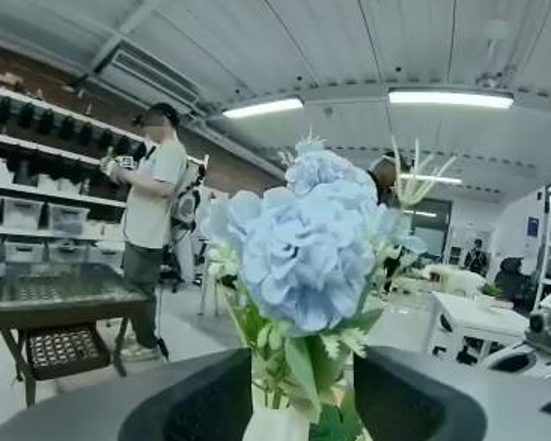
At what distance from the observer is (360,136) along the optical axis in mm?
3727

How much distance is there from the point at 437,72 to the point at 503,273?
6.960ft

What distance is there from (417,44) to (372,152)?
2750 millimetres

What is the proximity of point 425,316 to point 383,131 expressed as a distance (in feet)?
10.410

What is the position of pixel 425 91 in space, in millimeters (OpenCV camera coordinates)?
(1322, -1209, 1678)

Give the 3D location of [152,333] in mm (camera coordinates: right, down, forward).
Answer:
(-838, 741, 1347)

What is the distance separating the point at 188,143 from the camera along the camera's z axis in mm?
3905

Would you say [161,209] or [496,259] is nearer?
[161,209]

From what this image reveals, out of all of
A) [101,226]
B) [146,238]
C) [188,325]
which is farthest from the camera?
[101,226]

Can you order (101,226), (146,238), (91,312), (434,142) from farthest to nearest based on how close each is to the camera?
1. (434,142)
2. (101,226)
3. (146,238)
4. (91,312)

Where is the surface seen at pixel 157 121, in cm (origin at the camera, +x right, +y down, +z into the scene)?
(-76.3, -64.2, 135.2)

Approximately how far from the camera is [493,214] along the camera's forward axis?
374.9 cm

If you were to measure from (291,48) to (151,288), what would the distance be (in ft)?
8.299

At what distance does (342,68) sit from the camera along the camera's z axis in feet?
7.256

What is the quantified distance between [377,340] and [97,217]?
3.625 m

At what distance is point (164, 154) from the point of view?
1.269 m

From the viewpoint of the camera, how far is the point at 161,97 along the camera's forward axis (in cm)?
296.9

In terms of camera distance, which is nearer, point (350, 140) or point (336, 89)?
point (336, 89)

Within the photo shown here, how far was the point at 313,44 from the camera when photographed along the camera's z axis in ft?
6.465

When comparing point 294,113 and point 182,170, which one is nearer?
point 182,170

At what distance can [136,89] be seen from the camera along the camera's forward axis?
2.774 meters

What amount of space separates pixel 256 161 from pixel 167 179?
13.212 ft

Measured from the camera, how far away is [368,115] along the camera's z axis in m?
3.009
